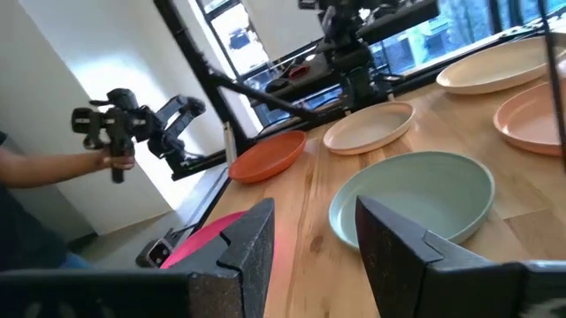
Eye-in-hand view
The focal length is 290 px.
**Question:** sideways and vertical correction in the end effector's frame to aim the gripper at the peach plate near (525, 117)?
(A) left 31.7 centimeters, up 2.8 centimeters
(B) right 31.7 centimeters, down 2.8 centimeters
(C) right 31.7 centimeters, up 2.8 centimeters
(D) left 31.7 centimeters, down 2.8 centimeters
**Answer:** (B)

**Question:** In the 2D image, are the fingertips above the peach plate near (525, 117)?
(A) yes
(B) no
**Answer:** (B)

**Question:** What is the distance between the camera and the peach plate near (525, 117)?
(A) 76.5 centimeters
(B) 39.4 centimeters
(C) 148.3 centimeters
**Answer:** (B)

